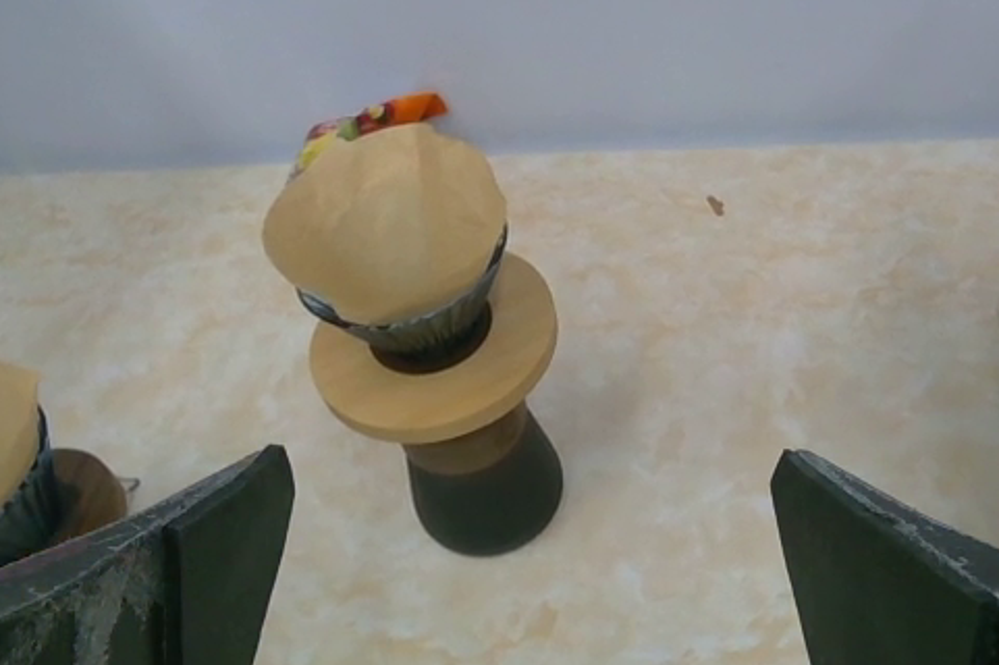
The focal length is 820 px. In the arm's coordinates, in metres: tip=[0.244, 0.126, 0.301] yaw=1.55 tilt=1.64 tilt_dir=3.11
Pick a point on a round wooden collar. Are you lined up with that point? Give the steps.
Round wooden collar: at (408, 410)
Going straight down, the gripper lands: below the image
Offset right in the image ~ -0.082 m
Offset up in the image ~ 0.143 m
Image right, in the arm's axes = (cos(yaw), sin(yaw)) = (cos(1.55), sin(1.55)) = (0.021, 1.000)
Image up, in the arm's axes = (-sin(yaw), cos(yaw)) = (-1.000, 0.021)
Move = offset right * image right + offset up * image up = -0.082 * (0.021, 1.000) + 0.143 * (-1.000, 0.021) = (-0.145, -0.079) m
New position = tip + move = (0.244, 0.126) + (-0.145, -0.079) = (0.099, 0.047) m
Length of the move = sqrt((-0.145)**2 + (-0.079)**2) = 0.165 m
Lined up (within 0.02 m)? 0.165 >= 0.02, so no
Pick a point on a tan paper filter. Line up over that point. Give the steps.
Tan paper filter: at (389, 225)
Going straight down, the gripper lands: below the image
Offset right in the image ~ -0.075 m
Offset up in the image ~ 0.182 m
Image right, in the arm's axes = (cos(yaw), sin(yaw)) = (cos(1.55), sin(1.55)) = (0.021, 1.000)
Image up, in the arm's axes = (-sin(yaw), cos(yaw)) = (-1.000, 0.021)
Move = offset right * image right + offset up * image up = -0.075 * (0.021, 1.000) + 0.182 * (-1.000, 0.021) = (-0.184, -0.071) m
New position = tip + move = (0.244, 0.126) + (-0.184, -0.071) = (0.060, 0.055) m
Length of the move = sqrt((-0.184)**2 + (-0.071)**2) = 0.197 m
Lined up before moving (within 0.02 m)? 0.197 >= 0.02, so no
